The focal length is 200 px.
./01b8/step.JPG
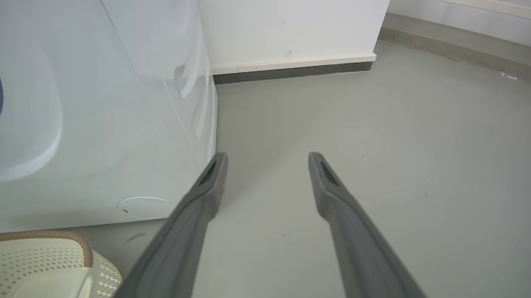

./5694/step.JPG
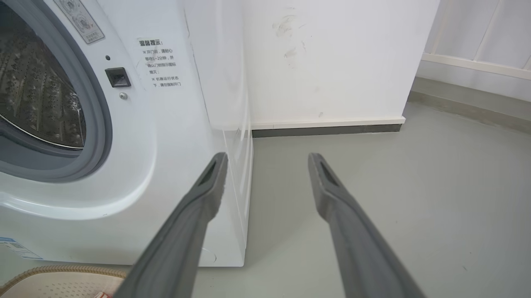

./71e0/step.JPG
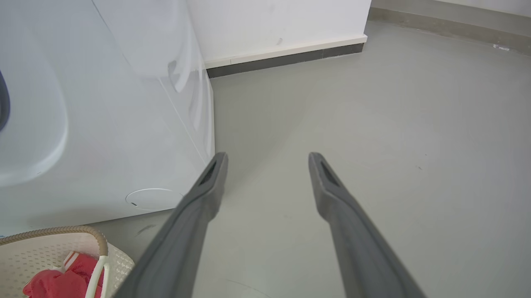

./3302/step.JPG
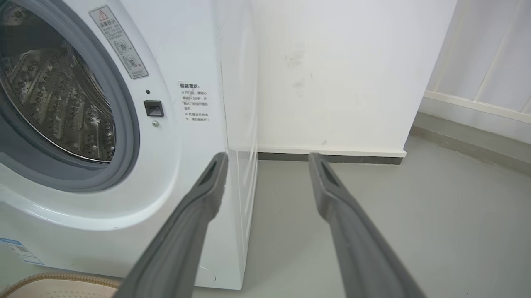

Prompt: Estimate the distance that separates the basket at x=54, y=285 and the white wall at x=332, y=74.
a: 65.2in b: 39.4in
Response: b

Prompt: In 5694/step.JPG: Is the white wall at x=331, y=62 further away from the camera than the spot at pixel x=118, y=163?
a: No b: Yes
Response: b

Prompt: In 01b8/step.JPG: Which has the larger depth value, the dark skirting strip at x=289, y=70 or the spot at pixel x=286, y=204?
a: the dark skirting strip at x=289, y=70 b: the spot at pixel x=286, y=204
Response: a

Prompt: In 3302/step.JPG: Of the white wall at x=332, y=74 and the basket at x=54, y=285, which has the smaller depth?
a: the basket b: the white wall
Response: a

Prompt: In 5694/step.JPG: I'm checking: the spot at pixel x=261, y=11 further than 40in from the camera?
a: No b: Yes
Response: a

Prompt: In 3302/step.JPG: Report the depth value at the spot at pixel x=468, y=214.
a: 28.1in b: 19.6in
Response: a

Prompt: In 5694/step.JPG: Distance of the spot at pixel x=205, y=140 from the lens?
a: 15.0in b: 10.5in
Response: b

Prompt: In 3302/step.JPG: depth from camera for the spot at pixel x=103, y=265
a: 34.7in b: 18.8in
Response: b

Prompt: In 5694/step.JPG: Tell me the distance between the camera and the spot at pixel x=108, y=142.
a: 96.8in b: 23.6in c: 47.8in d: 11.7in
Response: d

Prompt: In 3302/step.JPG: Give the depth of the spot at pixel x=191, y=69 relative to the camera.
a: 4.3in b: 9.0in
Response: b

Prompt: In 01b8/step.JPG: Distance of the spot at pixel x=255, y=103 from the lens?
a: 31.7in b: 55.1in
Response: a

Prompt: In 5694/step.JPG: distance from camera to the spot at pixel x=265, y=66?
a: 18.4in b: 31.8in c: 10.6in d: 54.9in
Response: b

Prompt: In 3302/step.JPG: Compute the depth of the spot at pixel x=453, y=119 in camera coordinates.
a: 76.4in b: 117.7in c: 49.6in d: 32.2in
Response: c

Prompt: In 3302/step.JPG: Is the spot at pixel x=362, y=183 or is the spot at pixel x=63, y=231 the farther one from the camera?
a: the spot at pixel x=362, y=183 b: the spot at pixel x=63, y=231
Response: a

